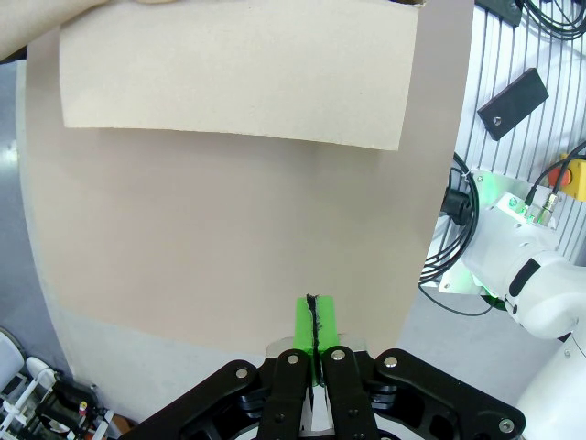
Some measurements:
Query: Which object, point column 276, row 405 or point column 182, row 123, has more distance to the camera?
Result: Point column 182, row 123.
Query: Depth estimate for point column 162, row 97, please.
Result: 10.0 inches.
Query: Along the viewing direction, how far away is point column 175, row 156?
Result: 14.9 inches.
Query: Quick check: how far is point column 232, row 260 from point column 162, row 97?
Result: 9.3 inches.
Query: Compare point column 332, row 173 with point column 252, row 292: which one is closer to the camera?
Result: Point column 332, row 173.
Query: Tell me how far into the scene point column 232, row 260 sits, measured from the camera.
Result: 16.8 inches.
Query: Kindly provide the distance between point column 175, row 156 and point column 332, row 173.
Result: 7.4 inches.
